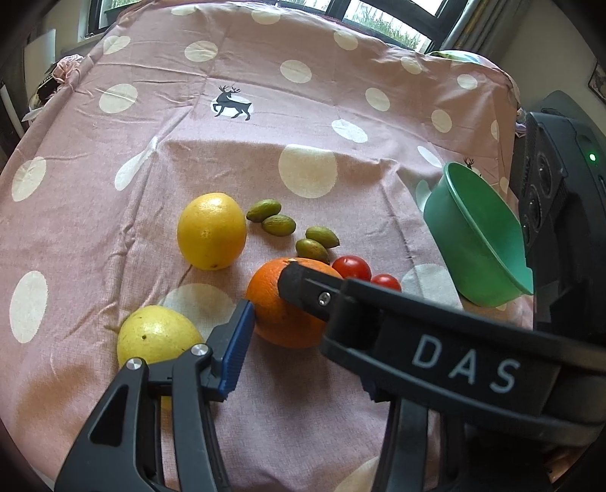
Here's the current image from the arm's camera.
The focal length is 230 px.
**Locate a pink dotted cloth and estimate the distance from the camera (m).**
<303, 113>, 0.343 m

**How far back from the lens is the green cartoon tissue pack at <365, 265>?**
No green cartoon tissue pack in this image.

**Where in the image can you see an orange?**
<280, 314>

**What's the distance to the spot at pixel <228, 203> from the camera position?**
0.150 m.

